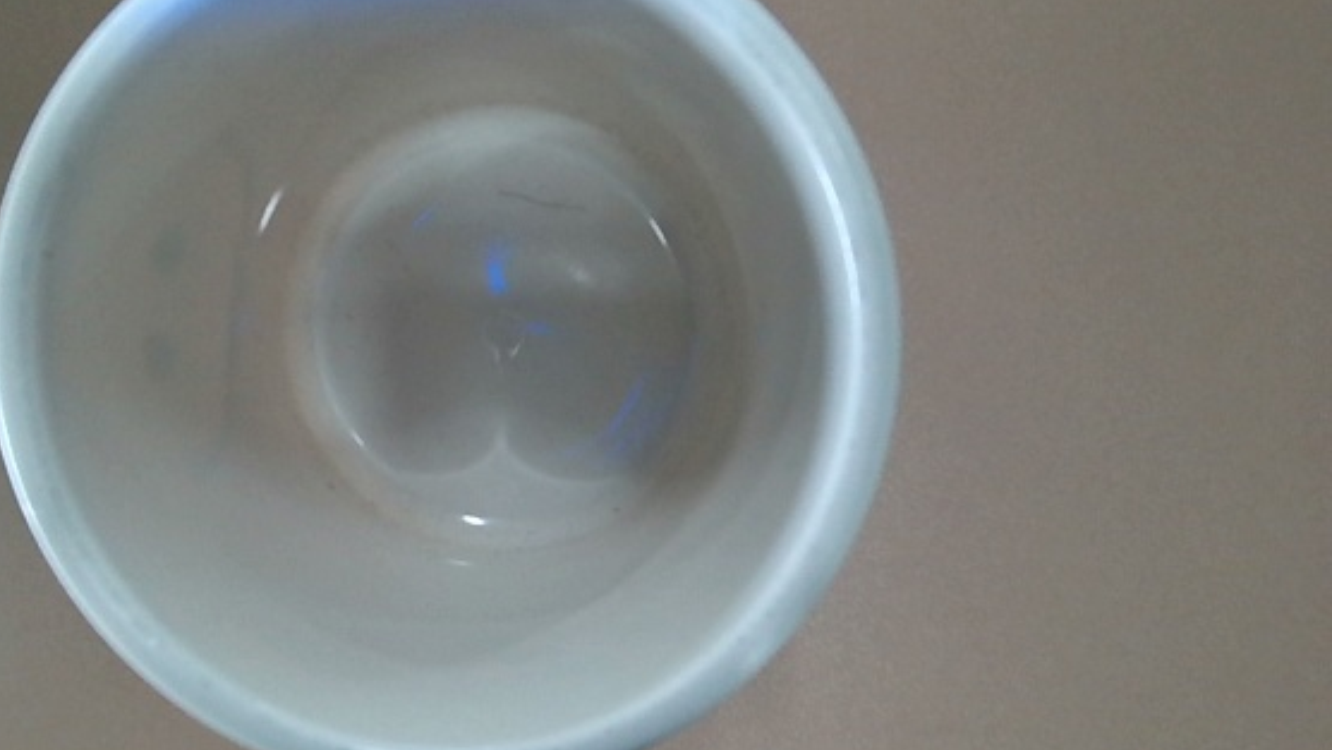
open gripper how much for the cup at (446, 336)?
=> 10 centimetres.
